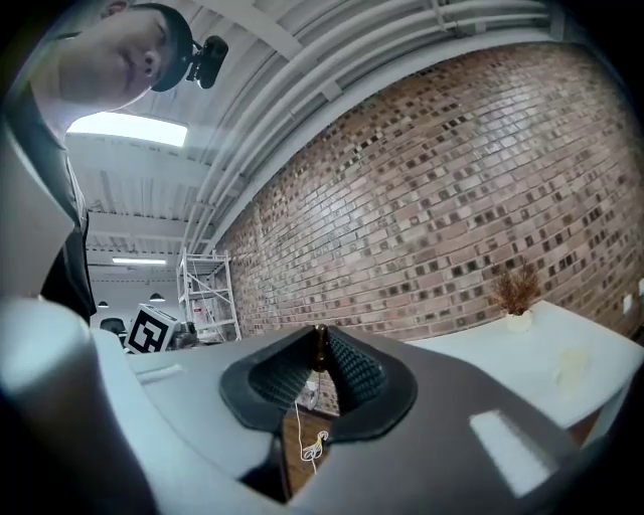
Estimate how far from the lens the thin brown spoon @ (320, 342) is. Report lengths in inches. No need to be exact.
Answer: 4 in
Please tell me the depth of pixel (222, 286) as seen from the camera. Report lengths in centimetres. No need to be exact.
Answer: 222 cm
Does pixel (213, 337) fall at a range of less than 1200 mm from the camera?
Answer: no
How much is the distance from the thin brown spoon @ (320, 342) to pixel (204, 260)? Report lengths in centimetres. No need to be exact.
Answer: 228 cm
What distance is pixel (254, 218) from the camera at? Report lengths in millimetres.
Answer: 1619 mm
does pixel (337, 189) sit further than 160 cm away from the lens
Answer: no
